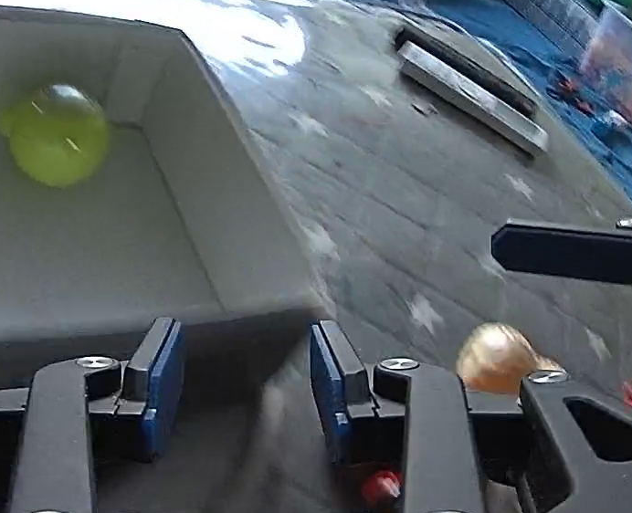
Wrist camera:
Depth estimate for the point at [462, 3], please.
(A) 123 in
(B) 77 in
(B) 77 in
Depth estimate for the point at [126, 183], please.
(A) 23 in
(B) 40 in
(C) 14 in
(C) 14 in
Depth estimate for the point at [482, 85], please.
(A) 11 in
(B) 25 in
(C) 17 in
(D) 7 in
(B) 25 in
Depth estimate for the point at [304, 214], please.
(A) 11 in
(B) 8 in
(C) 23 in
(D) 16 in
(D) 16 in
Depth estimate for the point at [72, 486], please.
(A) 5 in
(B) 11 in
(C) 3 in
(C) 3 in
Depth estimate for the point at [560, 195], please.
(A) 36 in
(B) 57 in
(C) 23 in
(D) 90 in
(C) 23 in
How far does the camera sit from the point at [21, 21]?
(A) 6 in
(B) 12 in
(B) 12 in
